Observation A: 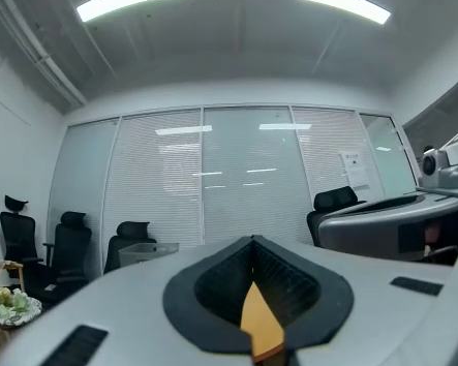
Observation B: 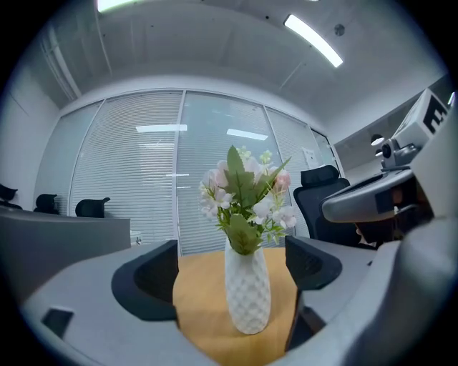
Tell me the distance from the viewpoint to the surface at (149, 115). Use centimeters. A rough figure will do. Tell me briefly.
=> Maybe 79 cm.
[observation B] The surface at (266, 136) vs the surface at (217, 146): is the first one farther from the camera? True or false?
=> true
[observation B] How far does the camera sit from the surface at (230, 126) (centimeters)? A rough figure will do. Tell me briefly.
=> Roughly 103 cm.
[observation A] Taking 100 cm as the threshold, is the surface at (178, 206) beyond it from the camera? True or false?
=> true
